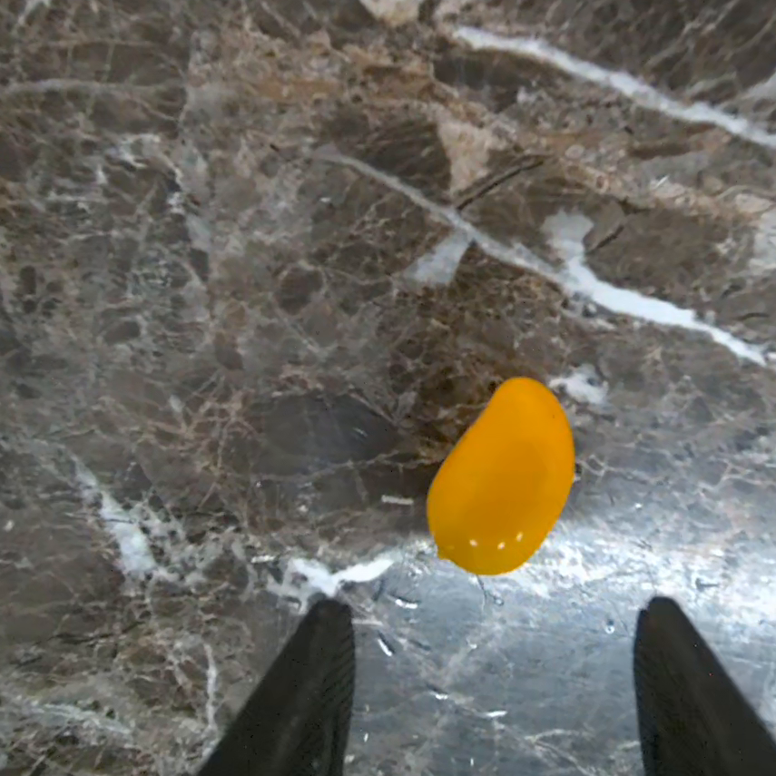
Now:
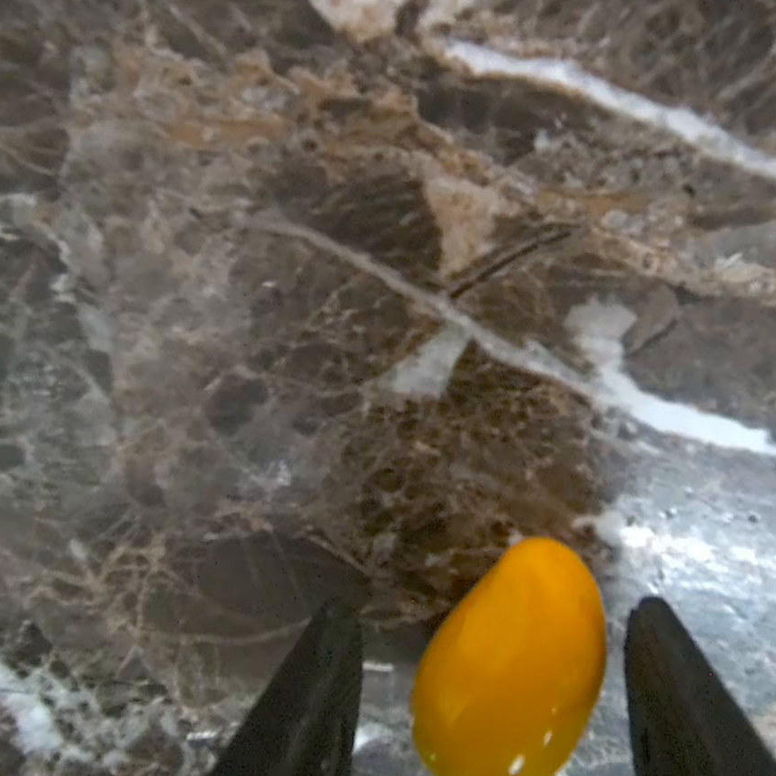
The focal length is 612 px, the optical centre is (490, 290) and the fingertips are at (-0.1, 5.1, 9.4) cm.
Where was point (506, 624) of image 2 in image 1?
[495, 442]
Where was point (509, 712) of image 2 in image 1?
[498, 507]
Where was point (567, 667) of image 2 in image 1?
[541, 476]
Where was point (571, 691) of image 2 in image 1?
[544, 493]
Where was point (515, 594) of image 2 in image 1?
[502, 418]
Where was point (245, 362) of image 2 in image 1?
[306, 258]
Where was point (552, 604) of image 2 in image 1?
[530, 425]
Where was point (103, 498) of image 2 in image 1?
[197, 363]
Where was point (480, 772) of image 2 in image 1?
[476, 553]
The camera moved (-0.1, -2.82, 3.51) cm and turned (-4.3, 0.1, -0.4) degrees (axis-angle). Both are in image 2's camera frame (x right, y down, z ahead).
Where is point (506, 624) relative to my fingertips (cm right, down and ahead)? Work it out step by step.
Same point in image 1: (495, 442)
Lens distortion: small
Without the rotation = (495, 442) rotated by (4.3, -0.1, 0.4) degrees = (493, 394)
Shift in y = 394 − 624 = -230 px
Pixels from centre = 394 − 290 = 104 px
Depth = (focal length × move down − pixels from centre × move ahead) ÷ shift = (612 × (-2.82) − 104 × 3.51) ÷ (-230) = (-1725.84 − 365.04) ÷ (-230) = -2090.88 ÷ (-230) = 9.1 cm
Right of the camera ≈ 0.2 cm
Down from the camera ≈ 4.7 cm
Offset = (right, down, depth) − fingertips = (0.2, 4.7, 9.1) − (-0.1, 5.1, 9.4) = (0.3, -0.4, -0.3) cm
Would closing now pinch that exact spot? yes
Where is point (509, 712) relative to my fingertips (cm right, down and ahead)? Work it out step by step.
Same point in image 1: (498, 507)
Lens distortion: small
Without the rotation = (498, 507) rotated by (4.3, -0.1, 0.4) degrees = (495, 457)
Shift in y = 457 − 712 = -255 px
Pixels from centre = 457 − 290 = 167 px
Depth = (focal length × move down − pixels from centre × move ahead) ÷ shift = (612 × (-2.82) − 167 × 3.51) ÷ (-255) = (-1725.84 − 586.17) ÷ (-255) = -2312.01 ÷ (-255) = 9.1 cm
Right of the camera ≈ 0.3 cm
Down from the camera ≈ 5.9 cm
Offset = (right, down, depth) − fingertips = (0.3, 5.9, 9.1) − (-0.1, 5.1, 9.4) = (0.4, 0.8, -0.3) cm
Would closing now pinch that exact spot? yes
